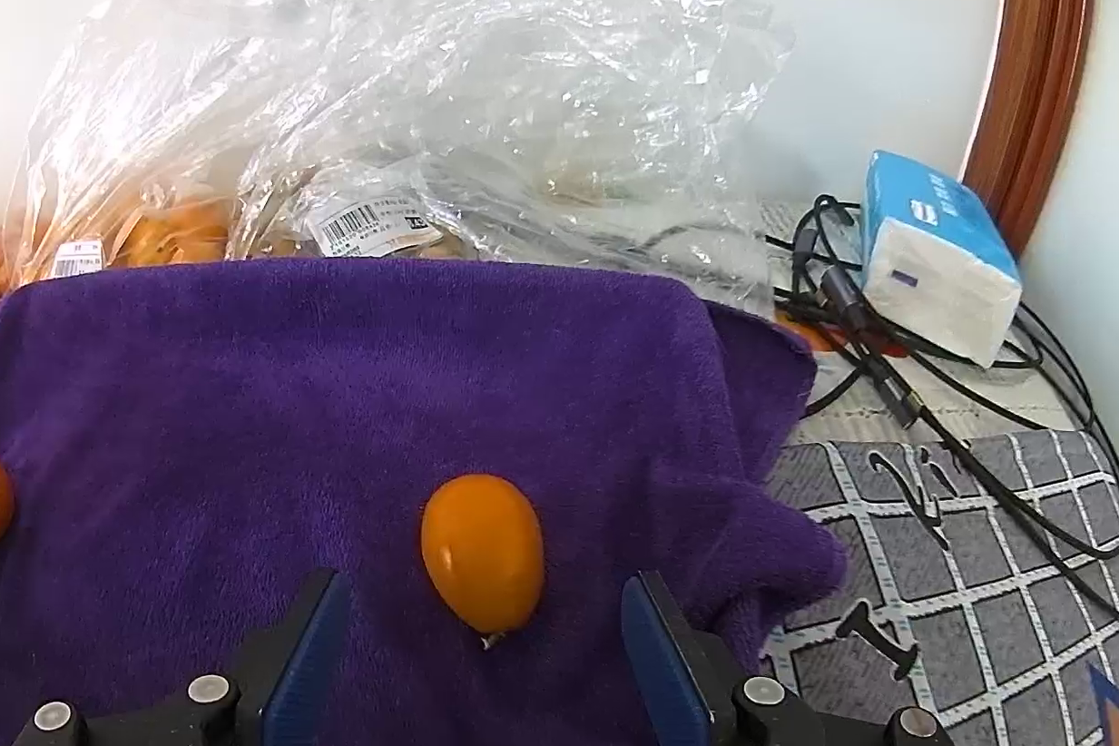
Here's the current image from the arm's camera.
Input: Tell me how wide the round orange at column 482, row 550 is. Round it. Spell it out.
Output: Three centimetres
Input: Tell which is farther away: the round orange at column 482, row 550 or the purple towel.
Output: The purple towel
